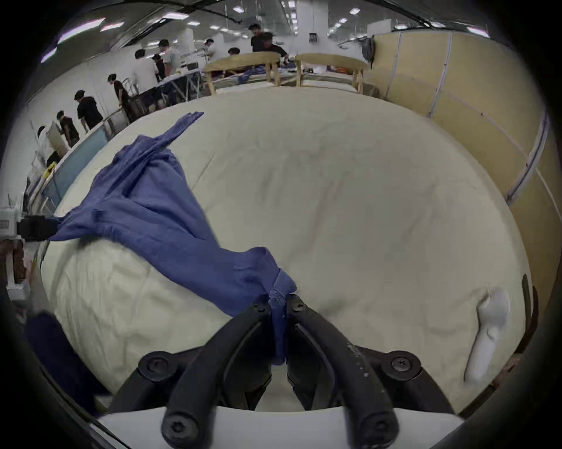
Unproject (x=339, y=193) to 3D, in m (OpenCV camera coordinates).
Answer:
(0.073, -0.040, 0.199)

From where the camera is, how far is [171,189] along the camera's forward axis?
0.198 metres

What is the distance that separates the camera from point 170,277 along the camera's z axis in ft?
0.437

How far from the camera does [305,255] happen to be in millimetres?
154

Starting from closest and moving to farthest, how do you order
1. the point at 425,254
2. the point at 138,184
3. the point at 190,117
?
the point at 425,254
the point at 138,184
the point at 190,117

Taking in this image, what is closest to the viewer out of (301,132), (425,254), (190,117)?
(425,254)

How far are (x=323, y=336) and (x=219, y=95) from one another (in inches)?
38.83

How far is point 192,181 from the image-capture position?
22.3 centimetres

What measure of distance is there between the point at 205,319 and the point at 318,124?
400mm

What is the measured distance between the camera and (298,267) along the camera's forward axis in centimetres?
14.8

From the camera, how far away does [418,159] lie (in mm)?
258

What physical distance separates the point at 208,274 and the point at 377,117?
0.589m

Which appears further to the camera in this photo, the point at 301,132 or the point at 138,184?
the point at 301,132

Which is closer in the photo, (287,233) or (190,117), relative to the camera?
(287,233)

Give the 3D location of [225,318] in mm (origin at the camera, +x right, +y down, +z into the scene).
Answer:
(-47, 79, 121)

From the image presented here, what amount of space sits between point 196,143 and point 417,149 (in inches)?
20.23

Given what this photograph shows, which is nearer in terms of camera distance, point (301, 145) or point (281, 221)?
point (281, 221)

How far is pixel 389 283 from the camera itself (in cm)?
13.2

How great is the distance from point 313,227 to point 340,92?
0.828 metres

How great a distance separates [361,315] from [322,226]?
3.81 inches

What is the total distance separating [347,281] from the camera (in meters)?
0.138

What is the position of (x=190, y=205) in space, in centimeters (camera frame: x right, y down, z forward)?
(-11.0, -2.3, 18.2)

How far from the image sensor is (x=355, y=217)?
0.177m
